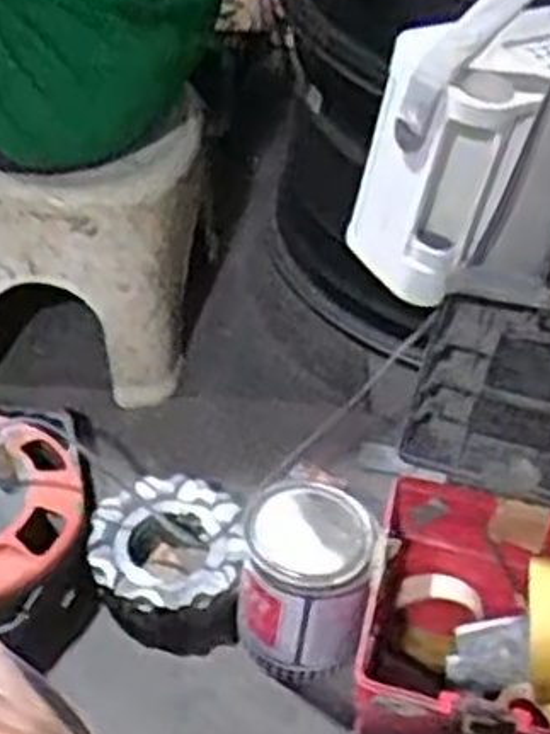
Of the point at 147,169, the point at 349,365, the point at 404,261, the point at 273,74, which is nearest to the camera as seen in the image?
the point at 404,261

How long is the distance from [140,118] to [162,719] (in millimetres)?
499

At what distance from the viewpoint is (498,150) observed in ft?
2.232

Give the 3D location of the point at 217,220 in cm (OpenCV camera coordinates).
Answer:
(-6.2, -15.4, 115.6)

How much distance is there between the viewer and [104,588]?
0.849 metres

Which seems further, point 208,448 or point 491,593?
point 208,448

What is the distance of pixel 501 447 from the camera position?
2.651 ft

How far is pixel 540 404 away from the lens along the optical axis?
0.748m

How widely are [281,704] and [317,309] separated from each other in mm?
460

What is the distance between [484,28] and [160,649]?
51.7 cm

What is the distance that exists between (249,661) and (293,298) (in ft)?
1.457

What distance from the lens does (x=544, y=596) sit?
2.506 feet

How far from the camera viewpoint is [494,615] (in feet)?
2.796

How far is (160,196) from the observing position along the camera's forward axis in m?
0.946

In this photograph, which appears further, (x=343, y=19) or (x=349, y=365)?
(x=349, y=365)

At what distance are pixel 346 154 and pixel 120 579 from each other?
1.526 ft

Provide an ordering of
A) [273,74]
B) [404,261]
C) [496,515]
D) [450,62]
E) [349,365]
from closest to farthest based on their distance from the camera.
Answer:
[450,62] < [404,261] < [496,515] < [349,365] < [273,74]

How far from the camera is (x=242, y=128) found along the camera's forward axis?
49.66 inches

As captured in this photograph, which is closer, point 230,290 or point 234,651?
point 234,651

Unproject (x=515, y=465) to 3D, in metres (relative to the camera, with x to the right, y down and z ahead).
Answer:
(0.180, 0.075, 0.815)

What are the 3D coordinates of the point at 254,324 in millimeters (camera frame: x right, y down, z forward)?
(-22, -44, 1141)

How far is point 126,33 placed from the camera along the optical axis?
33.15 inches
